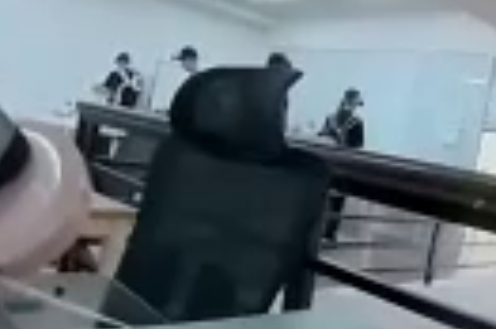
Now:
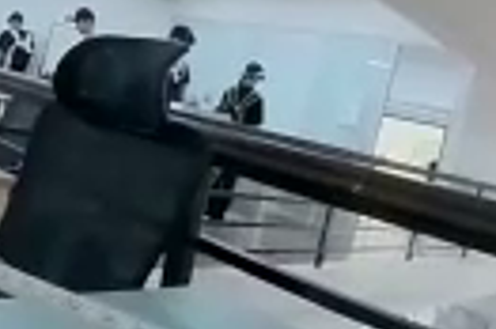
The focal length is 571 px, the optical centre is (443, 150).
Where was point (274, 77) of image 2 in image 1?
[373, 100]
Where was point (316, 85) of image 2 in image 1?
[414, 105]
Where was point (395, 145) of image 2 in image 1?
out of view
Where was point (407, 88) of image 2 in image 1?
out of view
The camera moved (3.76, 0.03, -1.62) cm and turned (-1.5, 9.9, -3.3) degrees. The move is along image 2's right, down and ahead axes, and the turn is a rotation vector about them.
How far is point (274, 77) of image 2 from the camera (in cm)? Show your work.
In image 1: (373, 100)
Lens distortion: small
Without the rotation = (373, 100) rotated by (1.5, -9.9, 3.3) degrees = (273, 76)
Shift in x = 273 - 274 = -1 px, too small to triangulate
Depth ~ 575.2 cm
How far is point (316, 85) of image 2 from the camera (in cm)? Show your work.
In image 1: (414, 105)
Lens distortion: small
Without the rotation = (414, 105) rotated by (1.5, -9.9, 3.3) degrees = (316, 84)
Shift in y = 84 - 85 = -1 px, too small to triangulate
Depth ~ 562.3 cm
